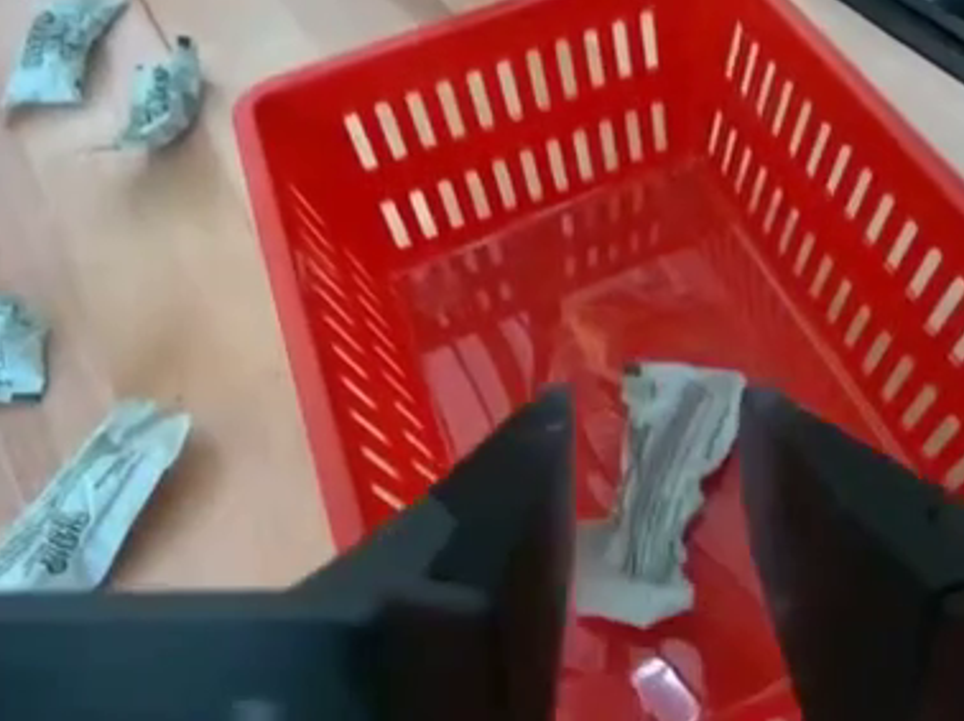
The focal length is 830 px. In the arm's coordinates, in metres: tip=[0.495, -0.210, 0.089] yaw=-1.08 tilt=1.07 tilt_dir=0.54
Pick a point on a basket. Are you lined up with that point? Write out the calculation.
Basket: at (603, 179)
Where the gripper would land, going straight down: (668, 574)
Gap right in the picture ≈ -0.010 m
Gap up in the picture ≈ 0.100 m
Picture right, in the arm's axes = (cos(yaw), sin(yaw)) = (cos(-1.08), sin(-1.08)) = (0.471, -0.882)
Picture up, in the arm's axes = (-sin(yaw), cos(yaw)) = (0.882, 0.471)
Move = gap right × picture right + gap up × picture up = -0.010 × (0.471, -0.882) + 0.100 × (0.882, 0.471) = (0.083, 0.056) m
Target = tip + move = (0.495, -0.210) + (0.083, 0.056) = (0.578, -0.154) m
Length of the move = √(0.083² + 0.056²) = 0.100 m
Lined up (within 0.02 m)? 0.100 ≥ 0.02, so no
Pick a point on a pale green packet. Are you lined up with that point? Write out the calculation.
Pale green packet: at (70, 26)
Where the gripper would land, going straight down: (668, 574)
Gap right in the picture ≈ -0.188 m
Gap up in the picture ≈ 0.189 m
Picture right, in the arm's axes = (cos(yaw), sin(yaw)) = (cos(-1.08), sin(-1.08)) = (0.471, -0.882)
Picture up, in the arm's axes = (-sin(yaw), cos(yaw)) = (0.882, 0.471)
Move = gap right × picture right + gap up × picture up = -0.188 × (0.471, -0.882) + 0.189 × (0.882, 0.471) = (0.078, 0.255) m
Target = tip + move = (0.495, -0.210) + (0.078, 0.255) = (0.573, 0.045) m
Length of the move = √(0.078² + 0.255²) = 0.267 m
Lined up (within 0.02 m)? 0.267 ≥ 0.02, so no
